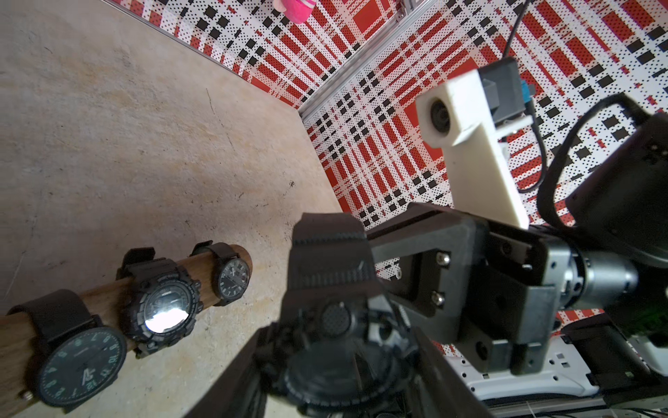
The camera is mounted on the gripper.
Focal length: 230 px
* **lens-to-pixel (433, 304) distance:** 5.1 in
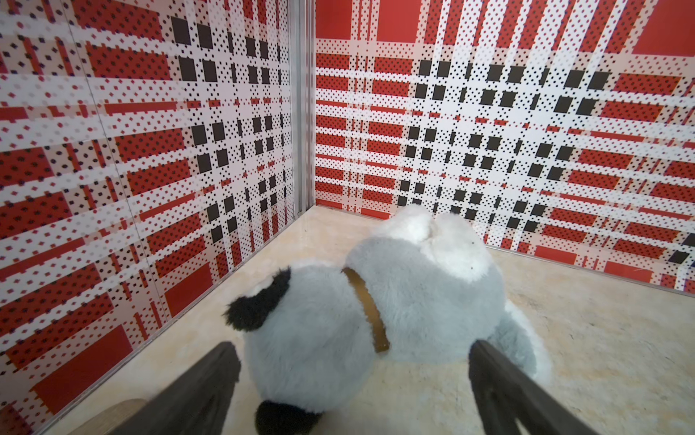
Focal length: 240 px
* **lens-to-pixel (369, 240) distance:** 9.5 in
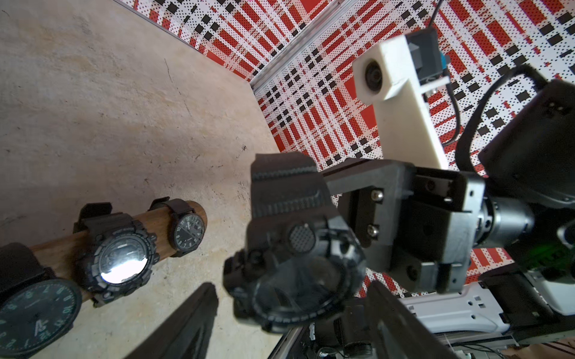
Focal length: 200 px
* **lens-to-pixel (237, 18) distance:** 24.2 in
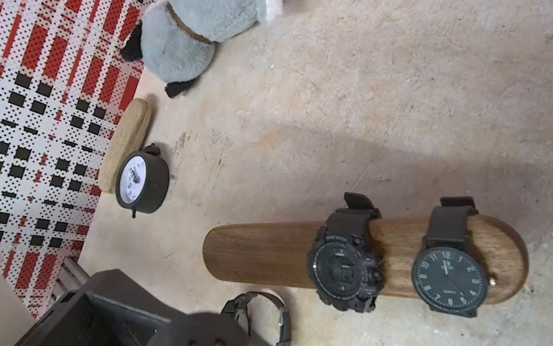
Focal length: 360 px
* **lens-to-pixel (444, 287) distance:** 8.8 in
